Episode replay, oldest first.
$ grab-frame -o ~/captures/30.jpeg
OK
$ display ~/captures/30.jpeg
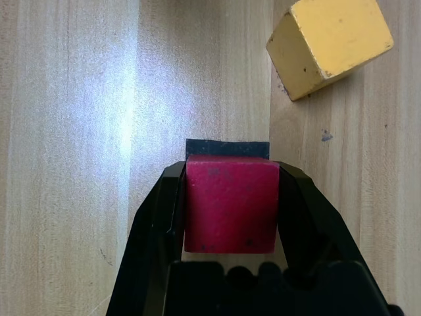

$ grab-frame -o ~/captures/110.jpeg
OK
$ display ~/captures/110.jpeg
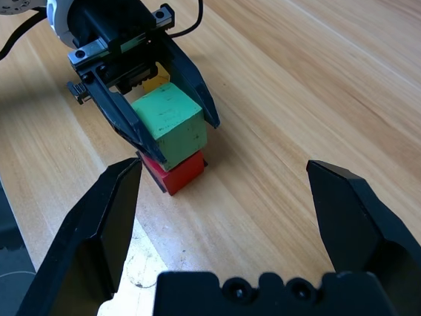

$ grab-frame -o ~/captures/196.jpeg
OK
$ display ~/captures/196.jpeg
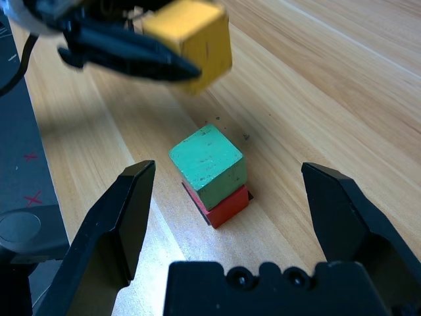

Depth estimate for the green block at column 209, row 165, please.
7.0 inches
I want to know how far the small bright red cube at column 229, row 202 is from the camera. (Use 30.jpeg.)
4.5 inches
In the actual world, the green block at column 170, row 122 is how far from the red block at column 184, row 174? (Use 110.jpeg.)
2.6 inches
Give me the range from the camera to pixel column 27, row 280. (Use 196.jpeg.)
15.7 inches
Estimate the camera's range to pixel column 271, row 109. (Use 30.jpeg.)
6.3 inches
